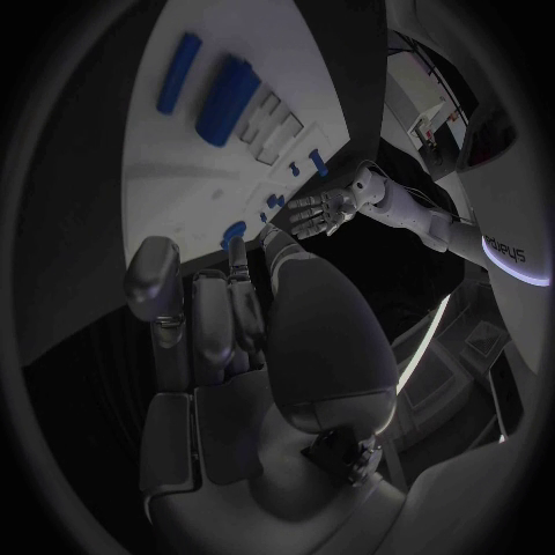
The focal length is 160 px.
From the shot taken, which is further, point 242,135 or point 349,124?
point 349,124

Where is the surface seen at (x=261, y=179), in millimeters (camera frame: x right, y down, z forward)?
(-21, -141, 260)

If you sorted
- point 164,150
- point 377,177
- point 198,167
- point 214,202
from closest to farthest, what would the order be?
point 164,150 < point 198,167 < point 214,202 < point 377,177

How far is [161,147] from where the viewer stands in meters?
0.102

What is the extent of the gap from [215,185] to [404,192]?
553 millimetres

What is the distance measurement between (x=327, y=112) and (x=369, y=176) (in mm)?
239

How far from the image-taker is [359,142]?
32.6 centimetres

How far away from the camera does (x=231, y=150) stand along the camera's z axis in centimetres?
16.7

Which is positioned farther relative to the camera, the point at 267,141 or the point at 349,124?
the point at 349,124

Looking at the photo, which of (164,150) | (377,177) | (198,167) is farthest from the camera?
(377,177)

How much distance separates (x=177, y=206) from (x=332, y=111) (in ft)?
0.843

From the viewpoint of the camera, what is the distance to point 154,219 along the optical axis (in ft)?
0.493

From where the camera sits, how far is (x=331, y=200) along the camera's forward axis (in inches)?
15.70

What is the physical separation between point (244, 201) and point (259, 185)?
39 mm

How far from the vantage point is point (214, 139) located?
10.6 centimetres

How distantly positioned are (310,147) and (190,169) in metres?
0.209

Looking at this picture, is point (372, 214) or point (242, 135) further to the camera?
point (372, 214)

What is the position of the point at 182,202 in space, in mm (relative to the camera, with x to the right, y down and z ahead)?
(-114, -74, 166)

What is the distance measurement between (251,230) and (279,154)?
26.4 cm

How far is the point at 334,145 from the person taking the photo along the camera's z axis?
0.933ft

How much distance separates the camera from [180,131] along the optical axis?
103 millimetres

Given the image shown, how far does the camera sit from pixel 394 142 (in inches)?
39.53

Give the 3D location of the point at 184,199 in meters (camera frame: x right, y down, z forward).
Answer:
(-0.110, -0.077, 0.164)
